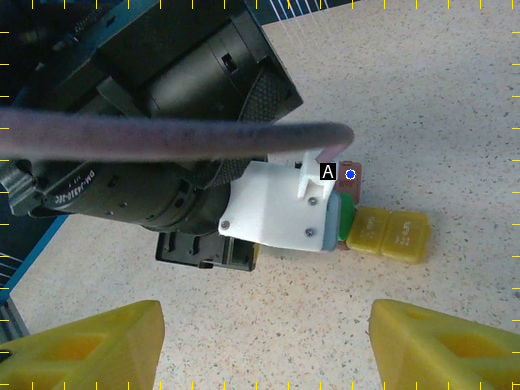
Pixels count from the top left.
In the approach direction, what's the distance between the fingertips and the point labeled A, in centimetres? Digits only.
20.0
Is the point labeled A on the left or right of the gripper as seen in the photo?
right
